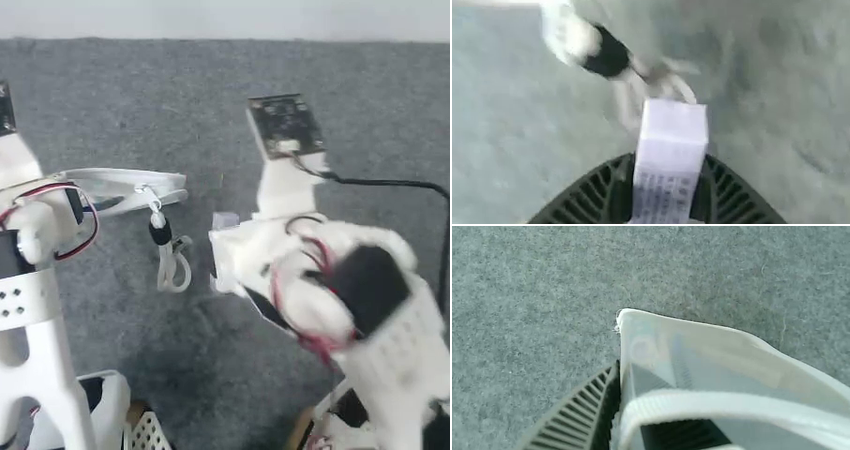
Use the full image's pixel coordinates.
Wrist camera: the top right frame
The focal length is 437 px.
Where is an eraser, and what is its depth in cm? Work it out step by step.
Pixel: (672, 136)
Endpoints: (633, 193), (690, 202)
Apparent span = √((690 − 633)² + (202 − 193)²) = 58 px
Actual span ≈ 1.7 cm
Depth = focal length × actual span / apparent span = 437 × 1.7 / 58 = 12.8 cm
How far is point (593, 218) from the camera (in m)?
0.106
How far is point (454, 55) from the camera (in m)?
0.400
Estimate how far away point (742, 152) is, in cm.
31.4
